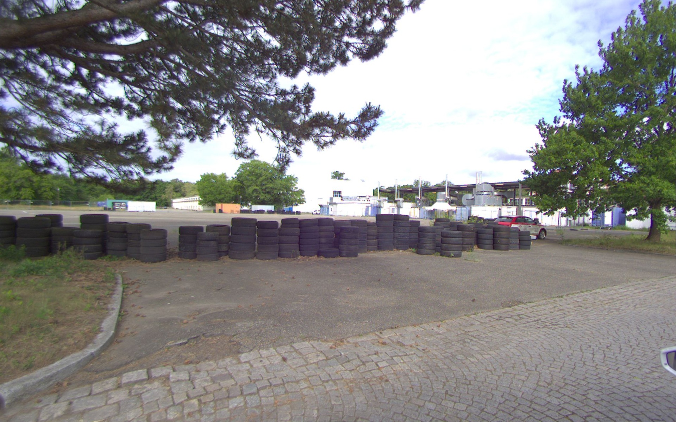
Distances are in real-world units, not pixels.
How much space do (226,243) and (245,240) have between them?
606 mm

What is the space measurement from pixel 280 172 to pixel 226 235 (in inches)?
161

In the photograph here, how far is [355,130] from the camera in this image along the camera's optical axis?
6586mm

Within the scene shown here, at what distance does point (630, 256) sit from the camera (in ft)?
42.4

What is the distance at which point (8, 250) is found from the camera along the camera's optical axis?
7800mm

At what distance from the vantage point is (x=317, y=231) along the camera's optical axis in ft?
37.3

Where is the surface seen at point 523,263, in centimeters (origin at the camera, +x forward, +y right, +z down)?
(1005, 528, 139)

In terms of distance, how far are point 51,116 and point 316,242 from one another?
7.17 m

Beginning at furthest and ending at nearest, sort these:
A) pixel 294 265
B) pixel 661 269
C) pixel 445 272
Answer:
pixel 661 269, pixel 294 265, pixel 445 272

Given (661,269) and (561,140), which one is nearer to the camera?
(661,269)

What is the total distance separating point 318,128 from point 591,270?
8169 mm

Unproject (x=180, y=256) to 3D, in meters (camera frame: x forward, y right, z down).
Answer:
(9.44, -4.35, 1.13)

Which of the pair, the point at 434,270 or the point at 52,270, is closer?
the point at 52,270

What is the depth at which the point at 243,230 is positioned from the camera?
395 inches

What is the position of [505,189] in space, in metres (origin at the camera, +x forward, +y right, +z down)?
(65.24, 31.08, -4.32)

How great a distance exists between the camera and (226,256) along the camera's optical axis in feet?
33.0

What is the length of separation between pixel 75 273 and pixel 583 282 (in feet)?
32.6

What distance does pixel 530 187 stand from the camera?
19024 millimetres

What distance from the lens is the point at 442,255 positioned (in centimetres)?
1119

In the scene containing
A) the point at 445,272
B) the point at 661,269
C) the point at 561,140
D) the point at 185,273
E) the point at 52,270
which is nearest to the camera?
the point at 52,270

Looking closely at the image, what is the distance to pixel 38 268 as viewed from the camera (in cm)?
567

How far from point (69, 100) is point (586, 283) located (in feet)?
36.0
